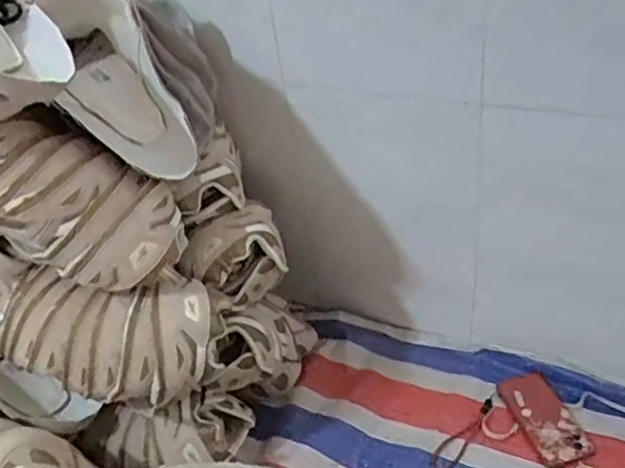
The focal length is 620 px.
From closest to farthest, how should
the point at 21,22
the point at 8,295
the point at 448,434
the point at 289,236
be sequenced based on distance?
the point at 21,22, the point at 8,295, the point at 448,434, the point at 289,236

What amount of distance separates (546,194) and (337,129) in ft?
1.039

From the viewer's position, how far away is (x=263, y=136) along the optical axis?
91.5cm

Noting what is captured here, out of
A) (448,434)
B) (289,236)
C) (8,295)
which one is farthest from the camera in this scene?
(289,236)

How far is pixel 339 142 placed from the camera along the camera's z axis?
95.5 cm

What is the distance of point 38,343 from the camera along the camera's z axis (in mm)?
782

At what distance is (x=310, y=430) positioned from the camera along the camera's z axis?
0.902 meters

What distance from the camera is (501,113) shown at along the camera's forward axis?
727 millimetres

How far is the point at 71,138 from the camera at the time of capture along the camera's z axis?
76.0 centimetres

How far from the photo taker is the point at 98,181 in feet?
2.413

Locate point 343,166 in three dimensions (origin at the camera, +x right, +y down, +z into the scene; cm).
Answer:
(5.0, -10.3, 97.6)

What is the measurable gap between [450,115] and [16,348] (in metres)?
0.621

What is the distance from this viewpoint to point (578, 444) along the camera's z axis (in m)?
0.835

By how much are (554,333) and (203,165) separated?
1.956ft

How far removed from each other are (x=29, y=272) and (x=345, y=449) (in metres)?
0.495

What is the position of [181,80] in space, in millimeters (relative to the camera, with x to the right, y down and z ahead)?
(-159, -185, 784)

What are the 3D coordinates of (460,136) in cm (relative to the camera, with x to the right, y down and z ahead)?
(19.0, -12.2, 79.2)

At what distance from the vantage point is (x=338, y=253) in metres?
1.003

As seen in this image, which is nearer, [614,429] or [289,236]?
[614,429]

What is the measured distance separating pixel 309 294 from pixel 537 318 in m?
0.403

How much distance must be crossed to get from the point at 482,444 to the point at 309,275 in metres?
0.399

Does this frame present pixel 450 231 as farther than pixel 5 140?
Yes

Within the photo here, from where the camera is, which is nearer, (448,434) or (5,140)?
(5,140)
